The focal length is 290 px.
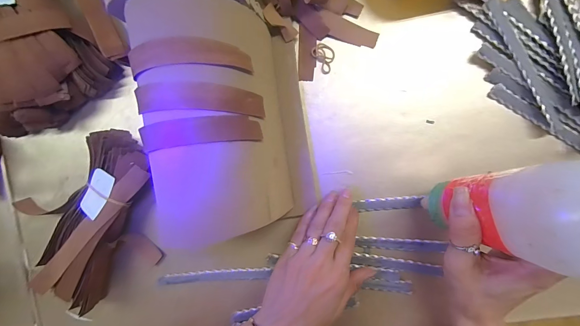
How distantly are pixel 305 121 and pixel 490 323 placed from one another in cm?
24.2

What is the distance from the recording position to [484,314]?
0.226 meters

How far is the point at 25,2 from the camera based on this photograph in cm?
29.0

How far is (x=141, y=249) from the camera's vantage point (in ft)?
1.090

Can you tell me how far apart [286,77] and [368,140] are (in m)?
0.108

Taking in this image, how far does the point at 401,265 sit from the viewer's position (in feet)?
0.999

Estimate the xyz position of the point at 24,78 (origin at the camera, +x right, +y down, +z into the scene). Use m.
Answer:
(-0.254, -0.081, 0.290)

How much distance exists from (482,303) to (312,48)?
278 millimetres

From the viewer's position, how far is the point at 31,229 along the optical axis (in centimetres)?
35.3

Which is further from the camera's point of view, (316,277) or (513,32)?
(513,32)

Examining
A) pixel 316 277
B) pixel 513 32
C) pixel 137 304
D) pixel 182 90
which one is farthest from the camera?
pixel 137 304

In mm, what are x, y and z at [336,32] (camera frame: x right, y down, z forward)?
(49, -136, 308)

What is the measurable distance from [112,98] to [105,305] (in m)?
0.241

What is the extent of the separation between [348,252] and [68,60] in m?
0.332

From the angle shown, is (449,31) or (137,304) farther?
(137,304)

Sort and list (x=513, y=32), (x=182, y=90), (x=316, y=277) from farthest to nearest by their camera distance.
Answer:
(x=513, y=32), (x=316, y=277), (x=182, y=90)

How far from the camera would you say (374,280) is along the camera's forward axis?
1.014 feet

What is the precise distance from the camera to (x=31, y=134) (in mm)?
347

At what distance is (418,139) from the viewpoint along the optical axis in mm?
303

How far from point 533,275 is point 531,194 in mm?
72

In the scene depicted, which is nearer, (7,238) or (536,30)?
(536,30)

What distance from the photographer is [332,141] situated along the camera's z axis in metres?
0.309

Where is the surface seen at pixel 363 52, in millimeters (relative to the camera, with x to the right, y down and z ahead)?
(78, -116, 308)
